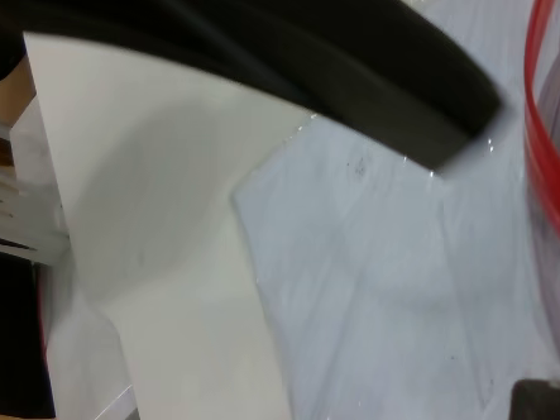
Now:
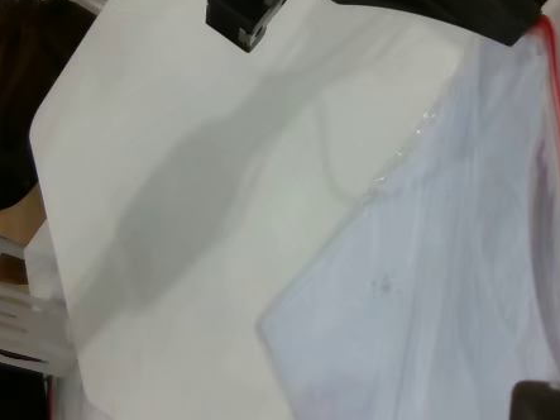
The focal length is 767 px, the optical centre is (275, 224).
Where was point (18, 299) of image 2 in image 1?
[4, 183]
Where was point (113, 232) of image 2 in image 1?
[109, 118]
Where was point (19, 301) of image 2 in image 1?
[5, 185]
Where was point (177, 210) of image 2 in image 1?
[183, 98]
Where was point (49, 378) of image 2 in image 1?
[37, 266]
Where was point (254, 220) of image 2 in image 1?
[272, 114]
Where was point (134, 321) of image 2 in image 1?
[133, 219]
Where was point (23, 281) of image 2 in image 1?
[8, 163]
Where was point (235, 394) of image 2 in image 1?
[246, 305]
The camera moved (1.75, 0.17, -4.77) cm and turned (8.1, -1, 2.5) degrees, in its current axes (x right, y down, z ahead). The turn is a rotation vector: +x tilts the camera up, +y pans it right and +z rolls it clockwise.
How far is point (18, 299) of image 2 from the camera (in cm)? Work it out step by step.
Match in image 1: (4, 183)
Lens distortion: small
Corrected for the turn = (4, 183) rotated by (-8.1, 1, -2.5) degrees = (19, 303)
Shift in y = 303 − 299 = 4 px, too small to triangulate
Depth by eye ≈ 122.0 cm
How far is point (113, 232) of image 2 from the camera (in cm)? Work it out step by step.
Match in image 1: (109, 118)
Lens distortion: small
Corrected for the turn = (109, 118) rotated by (-8.1, 1, -2.5) degrees = (122, 234)
Shift in x = 122 − 113 = 9 px, too small to triangulate
Depth by eye ≈ 62.0 cm
